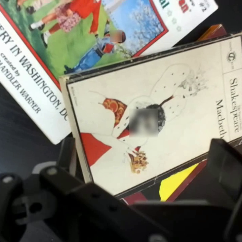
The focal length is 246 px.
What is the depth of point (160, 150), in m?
0.215
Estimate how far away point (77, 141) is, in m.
0.190
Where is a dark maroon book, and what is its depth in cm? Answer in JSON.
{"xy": [176, 183], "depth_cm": 25.3}
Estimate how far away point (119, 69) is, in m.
0.188
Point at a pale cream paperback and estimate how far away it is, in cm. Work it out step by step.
Location: (156, 114)
Edge pixels: (151, 55), (179, 168)
Size in pixels = √((179 - 151)² + (168 - 55)²) = 116 px
Real size ≈ 10.5 cm
Distance = focal length · real size / size in pixels = 246 · 10.5 / 116 = 22.3 cm
